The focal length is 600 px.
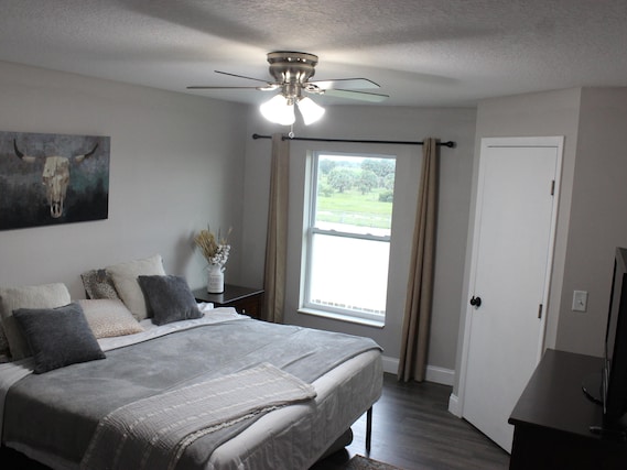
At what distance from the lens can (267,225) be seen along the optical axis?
237 inches

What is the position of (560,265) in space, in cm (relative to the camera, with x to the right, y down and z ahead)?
(153, 19, 369)

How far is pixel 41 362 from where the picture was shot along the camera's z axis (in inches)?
129

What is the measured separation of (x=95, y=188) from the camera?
14.5ft

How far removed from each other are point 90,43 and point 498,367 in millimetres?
3310

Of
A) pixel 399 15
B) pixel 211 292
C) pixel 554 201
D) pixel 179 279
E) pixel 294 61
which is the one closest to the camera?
pixel 399 15

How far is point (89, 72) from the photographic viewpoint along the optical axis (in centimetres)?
401

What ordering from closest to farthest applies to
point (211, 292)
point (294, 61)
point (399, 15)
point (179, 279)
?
point (399, 15) < point (294, 61) < point (179, 279) < point (211, 292)

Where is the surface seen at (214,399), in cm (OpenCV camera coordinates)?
(-49, 81, 299)

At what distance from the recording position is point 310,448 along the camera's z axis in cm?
313

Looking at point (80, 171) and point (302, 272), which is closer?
point (80, 171)

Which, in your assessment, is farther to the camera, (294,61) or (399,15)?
(294,61)

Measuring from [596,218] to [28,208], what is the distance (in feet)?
11.7

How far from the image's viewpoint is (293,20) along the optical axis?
7.03 feet

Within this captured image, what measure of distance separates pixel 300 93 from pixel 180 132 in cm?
242

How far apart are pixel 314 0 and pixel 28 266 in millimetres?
3035

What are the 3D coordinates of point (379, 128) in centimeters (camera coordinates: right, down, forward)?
(60, -97, 542)

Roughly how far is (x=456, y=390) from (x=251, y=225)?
8.54ft

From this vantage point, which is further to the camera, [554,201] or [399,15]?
[554,201]

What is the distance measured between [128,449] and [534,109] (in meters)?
3.13

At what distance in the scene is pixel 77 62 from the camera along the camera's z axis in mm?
3560

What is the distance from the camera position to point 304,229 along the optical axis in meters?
5.87

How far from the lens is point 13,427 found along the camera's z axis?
305 centimetres
